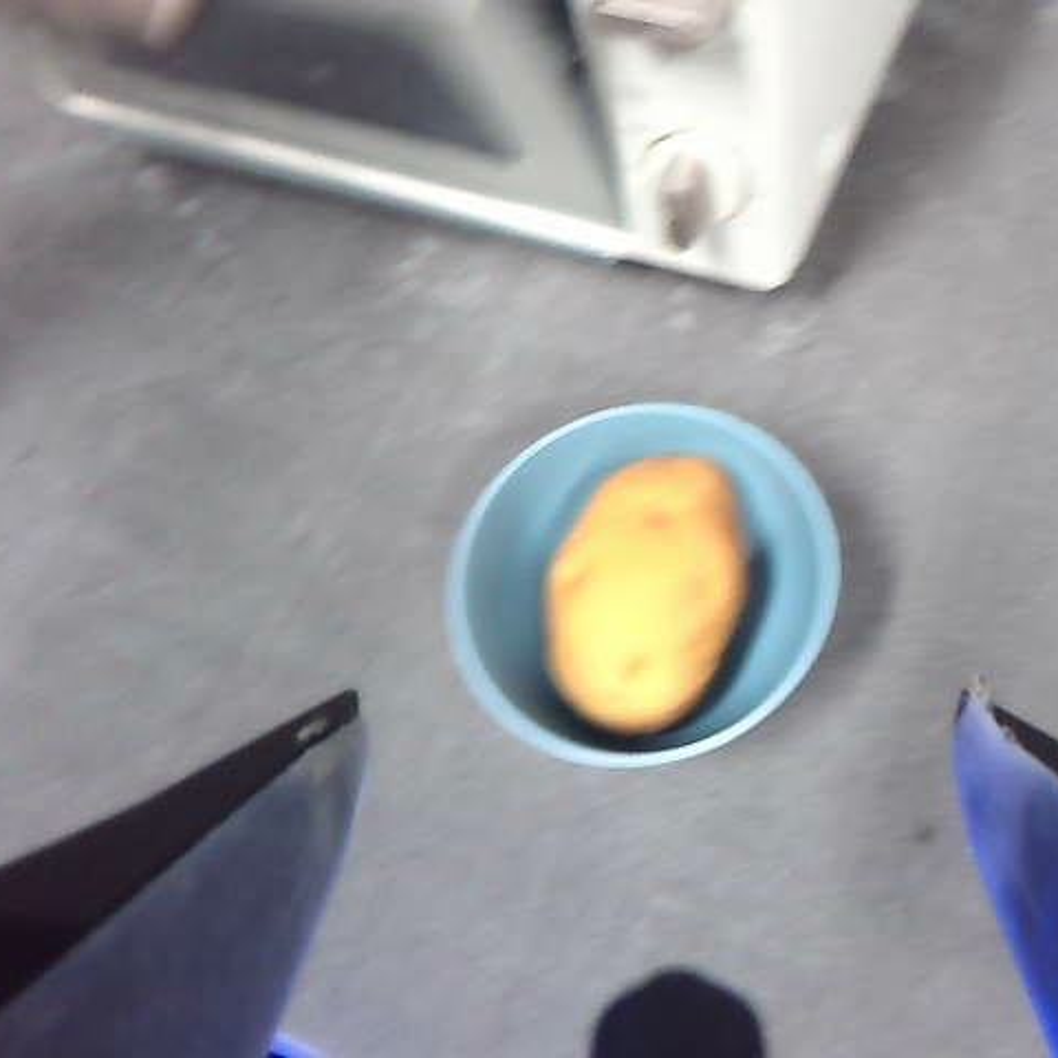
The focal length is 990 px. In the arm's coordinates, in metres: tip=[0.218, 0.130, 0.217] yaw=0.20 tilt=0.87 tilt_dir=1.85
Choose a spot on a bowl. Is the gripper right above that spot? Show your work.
Bowl: pixel (799, 532)
Where the gripper would land: (713, 921)
Offset right in the picture: about 0.032 m
Offset up in the picture: about 0.114 m
Picture right, in the arm's axes = (cos(yaw), sin(yaw)) = (cos(0.20), sin(0.20)) = (0.980, 0.199)
Picture up, in the arm's axes = (-sin(yaw), cos(yaw)) = (-0.199, 0.980)
Move = offset right * picture right + offset up * picture up = 0.032 * (0.980, 0.199) + 0.114 * (-0.199, 0.980) = (0.009, 0.118) m
New position = tip + move = (0.218, 0.130) + (0.009, 0.118) = (0.227, 0.248) m
Length of the move = sqrt(0.009^2 + 0.118^2) = 0.118 m
Lined up (within 0.02 m)? 0.118 >= 0.02, so no
